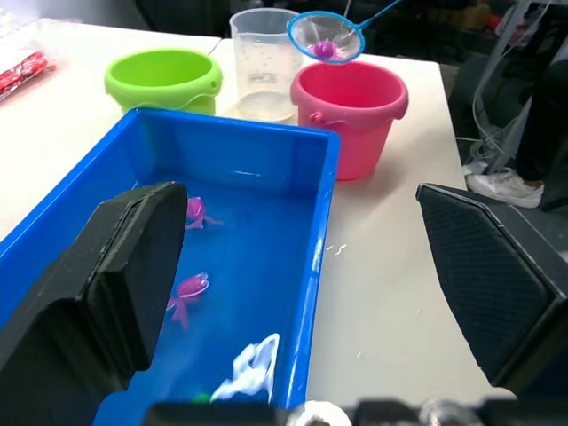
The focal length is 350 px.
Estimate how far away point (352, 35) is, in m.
0.325
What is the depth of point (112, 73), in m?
0.335
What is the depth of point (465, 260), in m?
0.075
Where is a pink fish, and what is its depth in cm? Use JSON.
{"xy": [196, 208], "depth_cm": 31.1}
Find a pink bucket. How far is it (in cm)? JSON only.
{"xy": [353, 99], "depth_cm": 38.8}
